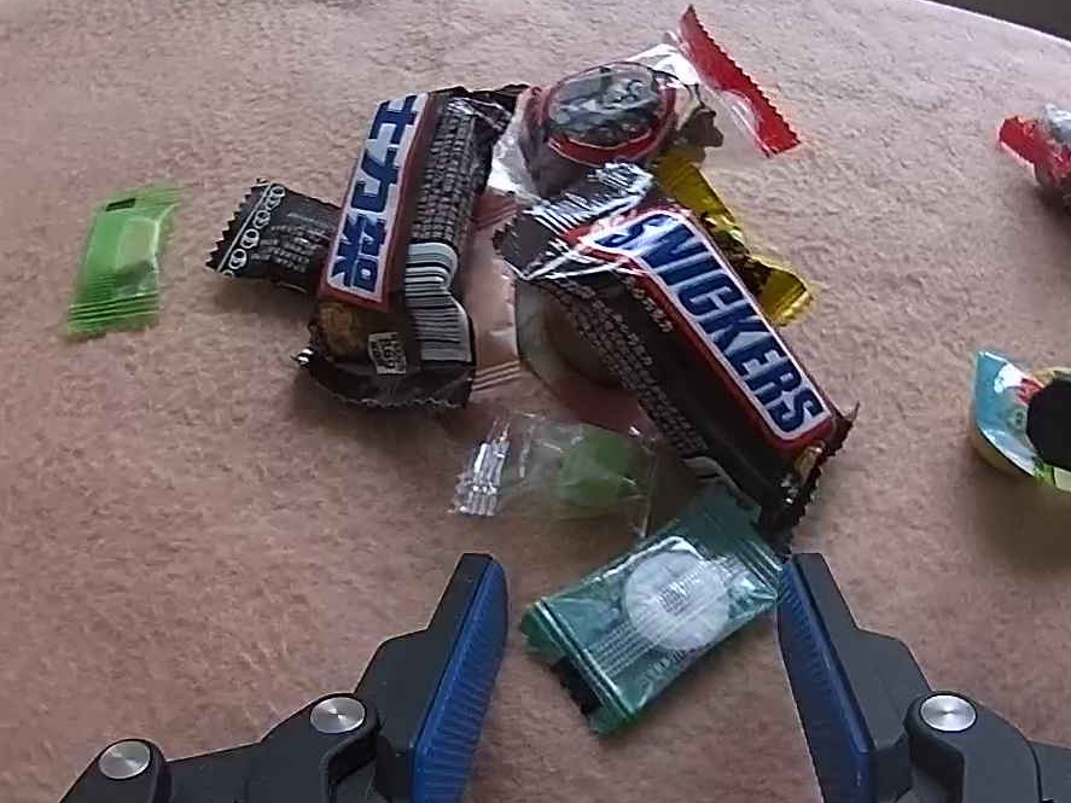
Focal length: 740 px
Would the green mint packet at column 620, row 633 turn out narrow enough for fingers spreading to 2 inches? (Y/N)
Y
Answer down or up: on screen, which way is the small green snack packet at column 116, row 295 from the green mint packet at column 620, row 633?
up
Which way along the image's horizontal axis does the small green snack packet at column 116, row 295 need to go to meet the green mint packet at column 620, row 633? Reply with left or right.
right
